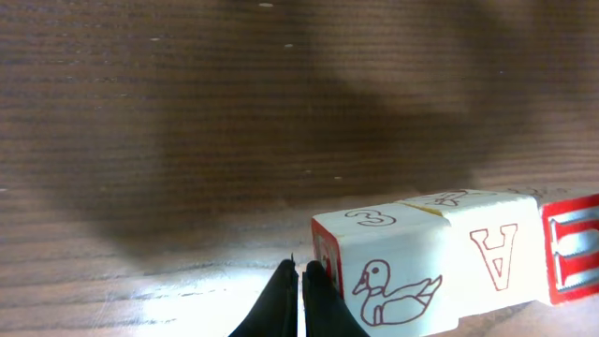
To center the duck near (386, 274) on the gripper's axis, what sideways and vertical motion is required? Shift it 2.3 centimeters right and 1.3 centimeters up.
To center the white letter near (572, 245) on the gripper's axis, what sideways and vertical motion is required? Shift it 8.4 centimeters right and 1.0 centimeters up.
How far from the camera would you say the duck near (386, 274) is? It's roughly 7.9 centimeters from the lens.
